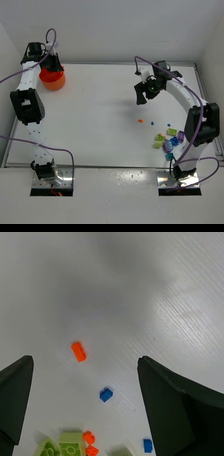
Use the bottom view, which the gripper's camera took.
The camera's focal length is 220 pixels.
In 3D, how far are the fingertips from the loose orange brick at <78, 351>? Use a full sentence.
Measured from the fingertips, the loose orange brick at <78, 351> is 13.4 cm away.
